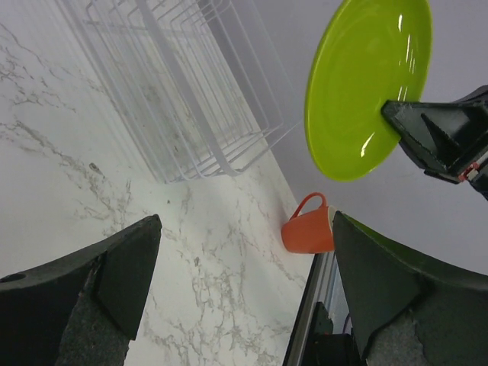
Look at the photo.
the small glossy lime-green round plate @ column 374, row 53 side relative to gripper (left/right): right
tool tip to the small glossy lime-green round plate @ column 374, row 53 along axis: 150 millimeters
